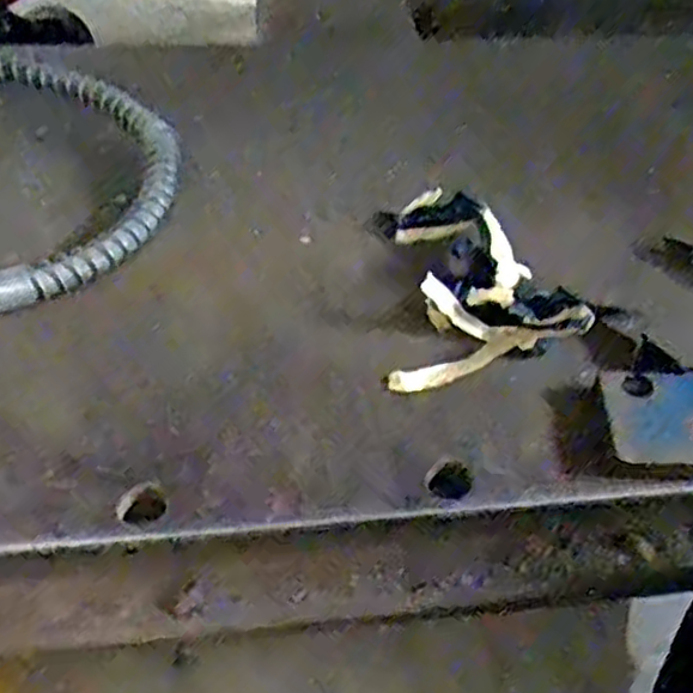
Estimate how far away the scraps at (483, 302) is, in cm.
50.1
